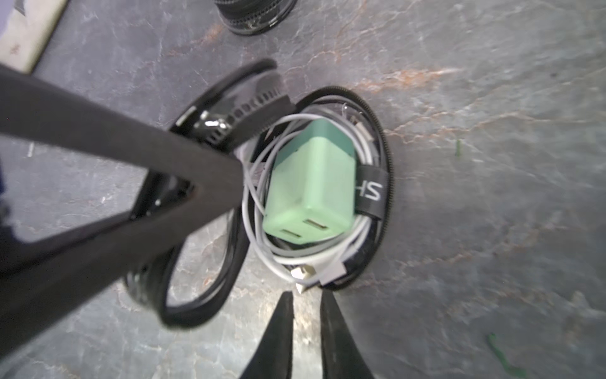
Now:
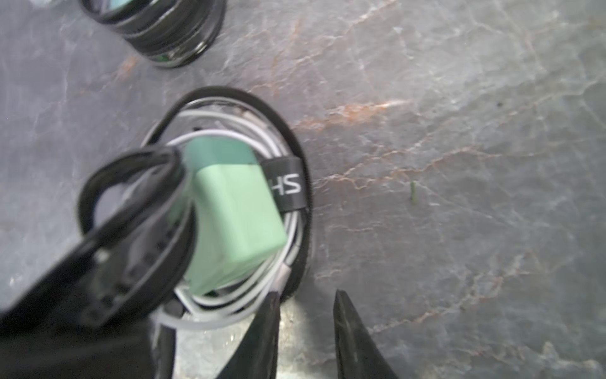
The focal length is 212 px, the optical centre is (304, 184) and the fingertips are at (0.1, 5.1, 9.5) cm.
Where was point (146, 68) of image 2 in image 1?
[227, 36]
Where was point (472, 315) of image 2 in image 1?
[504, 260]
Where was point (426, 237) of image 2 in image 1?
[466, 189]
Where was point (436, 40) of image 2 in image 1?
[496, 16]
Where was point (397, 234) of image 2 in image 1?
[439, 184]
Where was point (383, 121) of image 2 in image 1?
[436, 86]
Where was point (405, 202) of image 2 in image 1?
[449, 157]
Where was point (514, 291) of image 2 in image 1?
[549, 243]
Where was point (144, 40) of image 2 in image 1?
[232, 8]
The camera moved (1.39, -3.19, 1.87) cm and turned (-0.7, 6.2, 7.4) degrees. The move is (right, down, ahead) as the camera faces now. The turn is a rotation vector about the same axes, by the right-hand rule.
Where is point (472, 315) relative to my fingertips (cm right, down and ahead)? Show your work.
In image 1: (504, 260)
Lens distortion: small
Corrected for the turn = (504, 260) rotated by (0.7, -6.2, -7.4) degrees = (471, 228)
Parallax in y = 228 - 315 = -87 px
Pixels from centre = 228 - 184 = 44 px
Depth = (focal length × move down - pixels from centre × move ahead) / parallax = (212 × (-3.19) - 44 × 1.87) / (-87) = (-676.28 - 82.28) / (-87) = -758.56 / (-87) = 8.7 cm
Right of the camera ≈ 6.9 cm
Down from the camera ≈ 5.0 cm
Offset = (right, down, depth) - fingertips = (6.9, 5.0, 8.7) - (0.1, 5.1, 9.5) = (6.8, -0.1, -0.8) cm
Would closing now pinch that exact spot? no
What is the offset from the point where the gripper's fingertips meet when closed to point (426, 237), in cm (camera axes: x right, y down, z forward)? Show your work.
In image 1: (466, 189)
Lens distortion: small
Corrected for the turn = (466, 189) rotated by (0.7, -6.2, -7.4) degrees = (432, 168)
Parallax in y = 168 - 237 = -69 px
Pixels from centre = 168 - 184 = -16 px
Depth = (focal length × move down - pixels from centre × move ahead) / parallax = (212 × (-3.19) - (-16) × 1.87) / (-69) = (-676.28 - (-29.92)) / (-69) = -646.36 / (-69) = 9.4 cm
Right of the camera = (x - centre x) × depth / focal length = (426 - 304) × 9.4 / 212 = 5.4 cm
Down from the camera = (y - centre y) × depth / focal length = (237 - 184) × 9.4 / 212 = 2.4 cm
Offset = (right, down, depth) - fingertips = (5.4, 2.4, 9.4) - (0.1, 5.1, 9.5) = (5.3, -2.7, -0.1) cm
Would closing now pinch that exact spot? no
